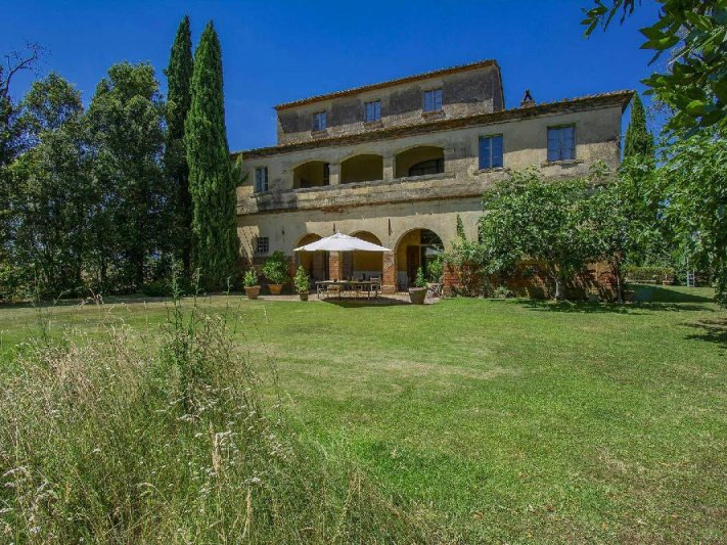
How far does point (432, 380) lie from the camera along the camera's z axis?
19.1 feet

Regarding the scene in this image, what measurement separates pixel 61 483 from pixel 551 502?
3.11m

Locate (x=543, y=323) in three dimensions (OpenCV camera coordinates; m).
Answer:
(4.63, 1.31, 10.81)

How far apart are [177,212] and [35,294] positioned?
1989 centimetres

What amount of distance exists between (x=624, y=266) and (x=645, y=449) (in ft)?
43.5

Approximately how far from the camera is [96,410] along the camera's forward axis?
275 centimetres

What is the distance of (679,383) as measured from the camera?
5691 mm

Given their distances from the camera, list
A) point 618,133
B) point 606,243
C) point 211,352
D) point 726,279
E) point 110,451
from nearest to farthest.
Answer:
point 110,451 → point 211,352 → point 726,279 → point 606,243 → point 618,133

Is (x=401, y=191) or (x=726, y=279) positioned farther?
(x=401, y=191)

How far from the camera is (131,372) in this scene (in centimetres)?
331

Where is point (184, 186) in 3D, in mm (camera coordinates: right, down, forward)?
(-9853, -4734, 22692)

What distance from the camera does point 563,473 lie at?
130 inches

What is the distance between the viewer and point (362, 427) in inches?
164

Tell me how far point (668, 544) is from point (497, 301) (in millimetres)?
14083

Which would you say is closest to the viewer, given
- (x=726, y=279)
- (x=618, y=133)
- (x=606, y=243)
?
(x=726, y=279)

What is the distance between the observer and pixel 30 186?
1813 centimetres

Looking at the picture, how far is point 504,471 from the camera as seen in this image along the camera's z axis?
333cm

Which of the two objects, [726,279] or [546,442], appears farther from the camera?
[726,279]

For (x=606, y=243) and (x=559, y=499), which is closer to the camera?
(x=559, y=499)

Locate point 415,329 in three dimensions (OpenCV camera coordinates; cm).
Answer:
(125, 137, 1003)

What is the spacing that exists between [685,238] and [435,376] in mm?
5465

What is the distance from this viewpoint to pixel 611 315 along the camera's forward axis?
12.3m

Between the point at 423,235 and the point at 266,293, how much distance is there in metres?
9.43
